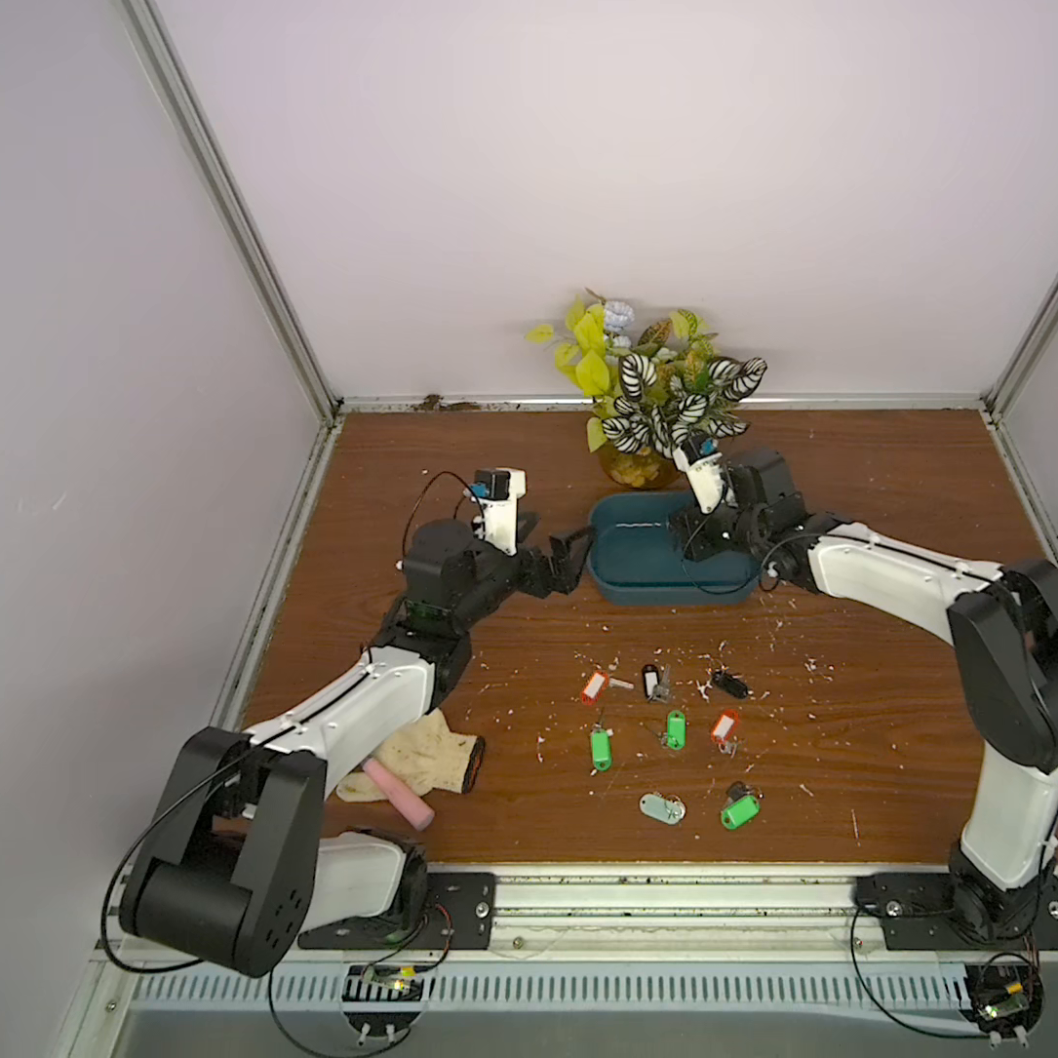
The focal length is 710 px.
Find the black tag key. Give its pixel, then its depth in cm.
(653, 688), 90.9 cm
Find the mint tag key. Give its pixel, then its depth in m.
(655, 805), 0.820 m
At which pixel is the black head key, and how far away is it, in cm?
(726, 683), 91.3 cm
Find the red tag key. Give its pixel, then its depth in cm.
(724, 731), 87.3 cm
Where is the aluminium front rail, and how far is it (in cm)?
(596, 917), 76.6 cm
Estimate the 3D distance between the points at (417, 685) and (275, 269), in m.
0.748
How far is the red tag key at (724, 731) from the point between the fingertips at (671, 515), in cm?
28.0
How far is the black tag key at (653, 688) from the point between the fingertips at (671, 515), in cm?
22.6
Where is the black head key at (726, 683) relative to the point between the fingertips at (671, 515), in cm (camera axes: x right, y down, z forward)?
6.9, 21.4, -3.7
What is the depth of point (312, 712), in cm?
51.4
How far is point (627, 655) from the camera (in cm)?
94.2
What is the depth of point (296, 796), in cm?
43.5
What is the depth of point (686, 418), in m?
0.914
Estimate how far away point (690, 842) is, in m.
0.800
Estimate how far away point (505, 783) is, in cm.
84.5
